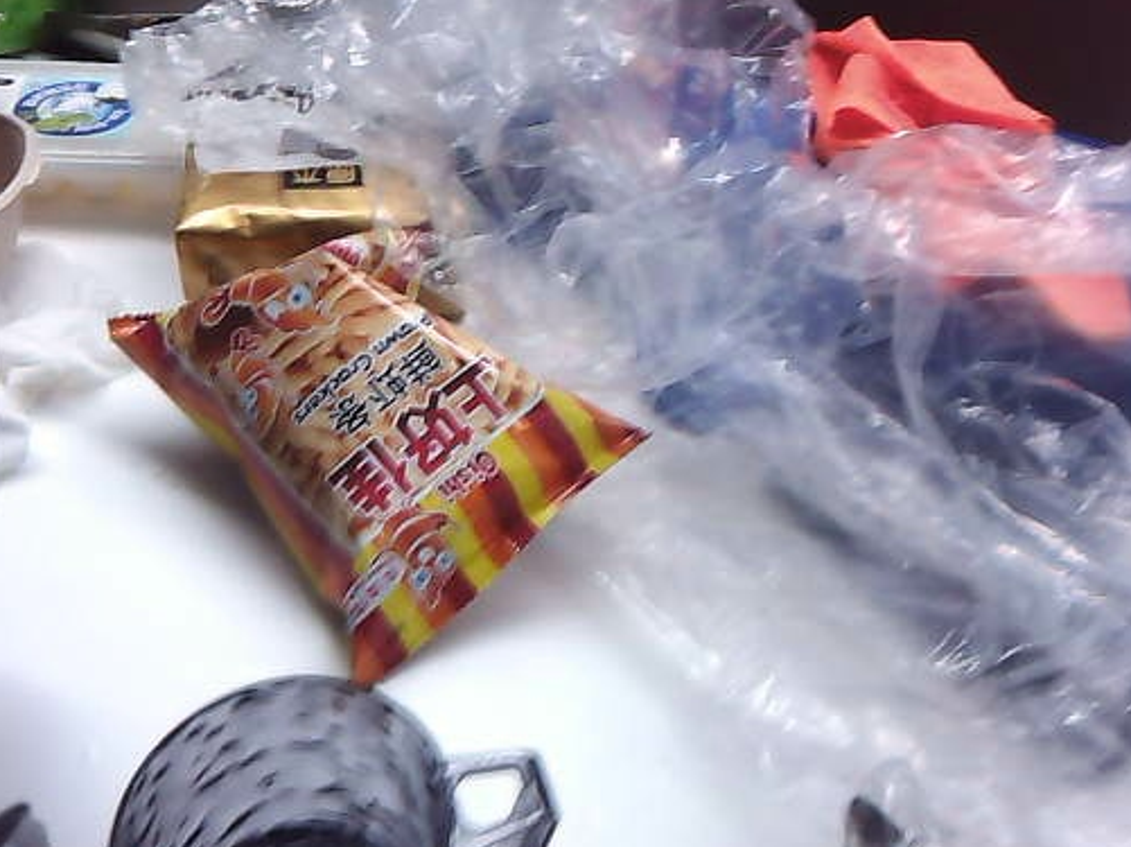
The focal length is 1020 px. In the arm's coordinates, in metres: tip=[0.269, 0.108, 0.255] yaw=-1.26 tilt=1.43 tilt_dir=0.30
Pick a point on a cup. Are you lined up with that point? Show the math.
Cup: at (269, 832)
Going straight down, the gripper lands: below the picture
Offset right in the picture ≈ -0.052 m
Offset up in the picture ≈ 0.099 m
Picture right, in the arm's axes = (cos(yaw), sin(yaw)) = (cos(-1.26), sin(-1.26)) = (0.306, -0.952)
Picture up, in the arm's axes = (-sin(yaw), cos(yaw)) = (0.952, 0.306)
Move = offset right * picture right + offset up * picture up = -0.052 * (0.306, -0.952) + 0.099 * (0.952, 0.306) = (0.078, 0.080) m
Goal = tip + move = (0.269, 0.108) + (0.078, 0.080) = (0.347, 0.188) m
Length of the move = sqrt(0.078^2 + 0.080^2) = 0.112 m
Lined up (within 0.02 m)? 0.112 >= 0.02, so no
